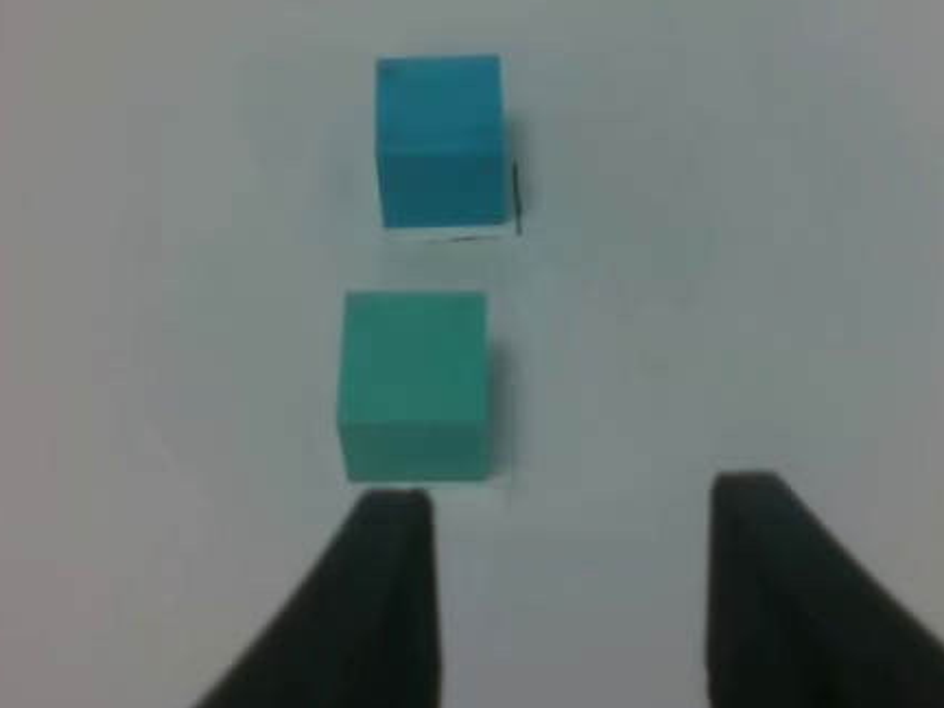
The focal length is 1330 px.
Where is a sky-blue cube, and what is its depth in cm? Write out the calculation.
Position in the image: (442, 138)
Edge pixels: (441, 58), (446, 229)
Size in the image = √((446 - 441)² + (229 - 58)²) = 171 px
Physical size ≈ 5.6 cm
Depth = focal length · physical size / size in the image = 1330 · 5.6 / 171 = 43.6 cm
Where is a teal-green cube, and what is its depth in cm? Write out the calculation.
Position in the image: (414, 385)
Edge pixels: (414, 293), (414, 481)
Size in the image = 481 - 293 = 188 px
Physical size ≈ 5.4 cm
Depth = focal length · physical size / size in the image = 1330 · 5.4 / 188 = 38.2 cm
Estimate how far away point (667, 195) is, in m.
0.45
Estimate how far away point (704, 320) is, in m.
0.42
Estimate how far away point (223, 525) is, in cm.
37.6
